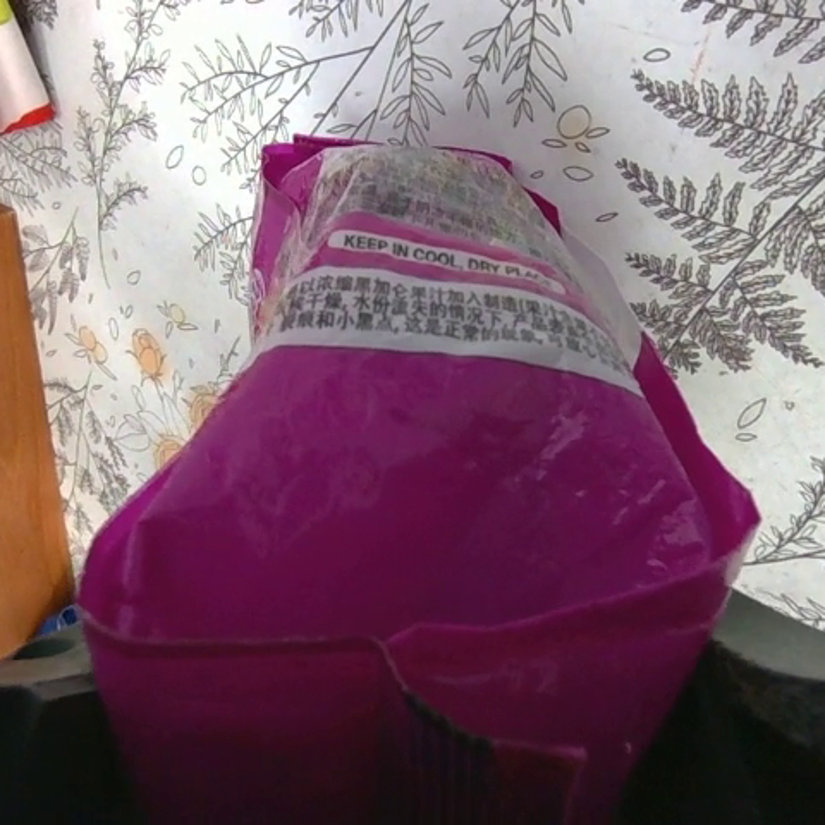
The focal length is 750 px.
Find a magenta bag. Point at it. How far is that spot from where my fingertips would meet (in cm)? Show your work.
Where the fingertips would meet: at (441, 512), depth ≈ 14.9 cm
Magenta bag: at (409, 574), depth ≈ 6.8 cm
Ahead = object depth − fingertip depth = 6.8 − 14.9 = -8.1 cm
Right of the fingertips ≈ -0.2 cm
Down from the fingertips ≈ -0.4 cm
Total distance = √(ahead² + right² + down²) = √((-8.1)² + (-0.2)² + (-0.4)²) = 8.1 cm
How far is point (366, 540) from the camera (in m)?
0.067
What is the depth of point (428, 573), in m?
0.068
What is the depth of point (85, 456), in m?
0.348
